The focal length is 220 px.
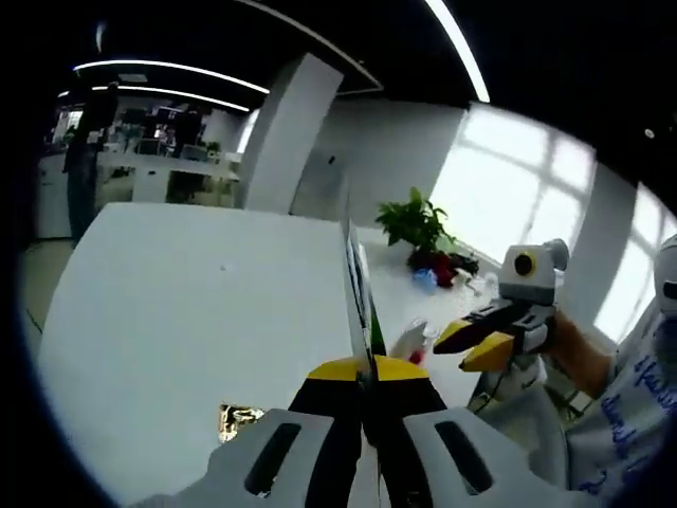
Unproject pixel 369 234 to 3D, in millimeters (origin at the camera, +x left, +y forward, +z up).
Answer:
(-62, 1564, 187)

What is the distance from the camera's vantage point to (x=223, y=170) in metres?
2.134

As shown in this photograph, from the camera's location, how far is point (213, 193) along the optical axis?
271.1cm

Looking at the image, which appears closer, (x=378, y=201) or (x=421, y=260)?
(x=421, y=260)

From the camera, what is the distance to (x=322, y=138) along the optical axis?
323.1 cm

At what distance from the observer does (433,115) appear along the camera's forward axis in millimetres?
2292

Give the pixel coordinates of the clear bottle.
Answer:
(409, 341)

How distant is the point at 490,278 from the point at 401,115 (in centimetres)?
233.7

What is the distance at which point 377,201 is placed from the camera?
2.779m

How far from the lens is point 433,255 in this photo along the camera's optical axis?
1075 millimetres

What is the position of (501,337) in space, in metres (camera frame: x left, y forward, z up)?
(-0.108, 0.141, -0.058)

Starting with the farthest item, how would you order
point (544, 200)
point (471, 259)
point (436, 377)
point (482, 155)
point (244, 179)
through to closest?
1. point (244, 179)
2. point (482, 155)
3. point (544, 200)
4. point (471, 259)
5. point (436, 377)

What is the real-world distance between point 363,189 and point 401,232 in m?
2.024

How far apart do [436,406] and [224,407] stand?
28.1cm

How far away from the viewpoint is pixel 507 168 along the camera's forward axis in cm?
190.0

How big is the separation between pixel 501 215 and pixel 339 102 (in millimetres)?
3075

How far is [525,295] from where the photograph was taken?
196 mm

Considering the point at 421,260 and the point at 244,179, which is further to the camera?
the point at 244,179
